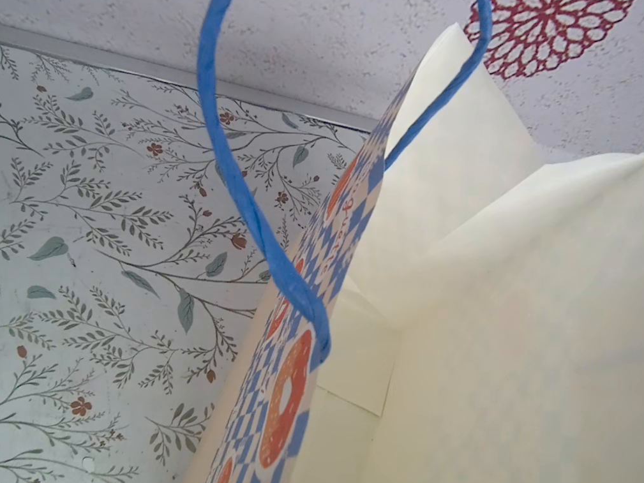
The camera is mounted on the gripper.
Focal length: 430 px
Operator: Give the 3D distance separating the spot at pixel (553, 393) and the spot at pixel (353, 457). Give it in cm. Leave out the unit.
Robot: 21.7
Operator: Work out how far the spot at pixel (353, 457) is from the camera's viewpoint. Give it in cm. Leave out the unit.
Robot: 38.6
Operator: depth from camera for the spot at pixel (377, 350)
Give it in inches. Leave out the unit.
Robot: 17.3
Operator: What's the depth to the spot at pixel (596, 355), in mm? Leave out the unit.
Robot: 212
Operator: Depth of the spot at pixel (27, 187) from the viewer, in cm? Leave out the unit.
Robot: 37.6
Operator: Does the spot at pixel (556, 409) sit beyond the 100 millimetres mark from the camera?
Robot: yes
